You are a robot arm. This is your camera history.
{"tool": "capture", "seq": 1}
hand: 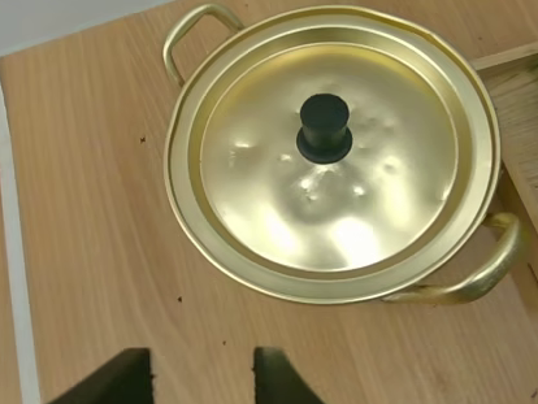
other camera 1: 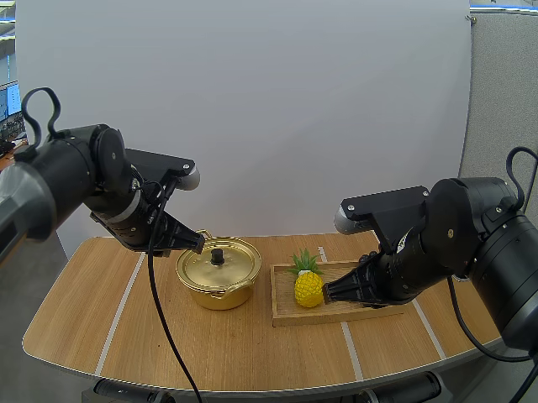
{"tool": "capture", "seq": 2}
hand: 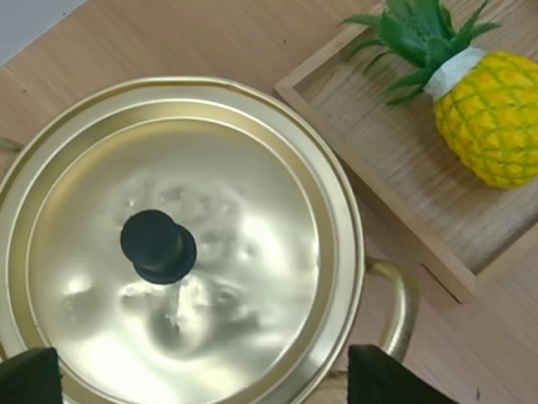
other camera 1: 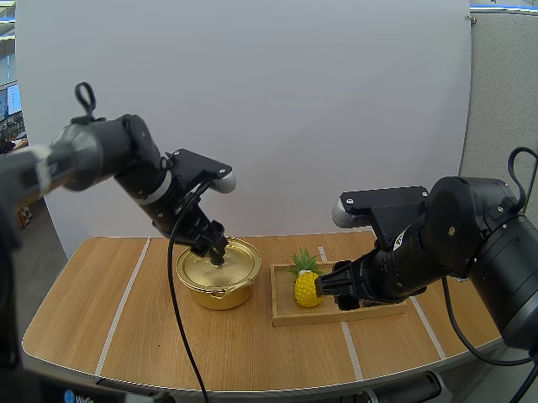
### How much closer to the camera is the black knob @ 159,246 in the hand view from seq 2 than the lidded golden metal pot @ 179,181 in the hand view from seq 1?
7.3 cm

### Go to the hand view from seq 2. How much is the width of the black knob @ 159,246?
2.4 cm

